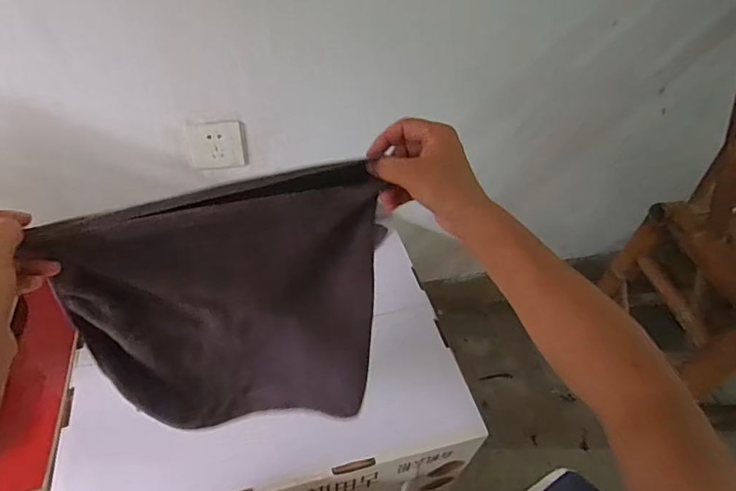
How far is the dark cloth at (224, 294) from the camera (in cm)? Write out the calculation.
Edges: (15, 254), (373, 254)
Physical size ≈ 37.1 cm
Size in the image = 373 - 15 = 358 px
Focal length ≈ 460 px
Depth = focal length · physical size / size in the image = 460 · 37.1 / 358 = 47.7 cm
